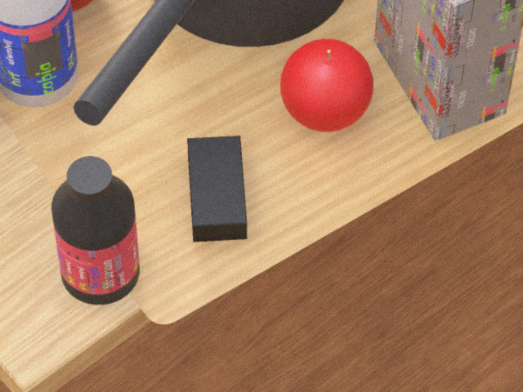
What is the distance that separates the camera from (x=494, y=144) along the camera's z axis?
2.252 m

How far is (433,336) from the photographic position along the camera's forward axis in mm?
2120

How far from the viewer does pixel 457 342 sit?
2116 mm

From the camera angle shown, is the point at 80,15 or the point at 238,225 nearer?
the point at 238,225

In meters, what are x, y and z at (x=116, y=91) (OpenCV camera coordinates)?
(-0.099, -0.071, 1.379)

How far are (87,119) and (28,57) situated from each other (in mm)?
111

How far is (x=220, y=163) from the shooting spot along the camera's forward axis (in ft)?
4.790

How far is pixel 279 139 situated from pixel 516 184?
2.535 ft

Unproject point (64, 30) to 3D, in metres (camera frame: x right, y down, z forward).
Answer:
(-0.142, -0.119, 1.459)

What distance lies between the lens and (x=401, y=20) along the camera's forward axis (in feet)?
4.828

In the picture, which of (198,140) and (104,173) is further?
(198,140)

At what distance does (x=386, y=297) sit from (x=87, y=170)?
2.809ft

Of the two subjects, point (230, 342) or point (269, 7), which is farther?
point (230, 342)

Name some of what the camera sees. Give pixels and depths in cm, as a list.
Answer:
- bottle (96, 233): 134.7 cm

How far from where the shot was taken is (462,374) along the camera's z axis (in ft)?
6.878

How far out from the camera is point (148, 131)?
1.502 metres

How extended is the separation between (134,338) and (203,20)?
658 mm

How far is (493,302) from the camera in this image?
2143 mm
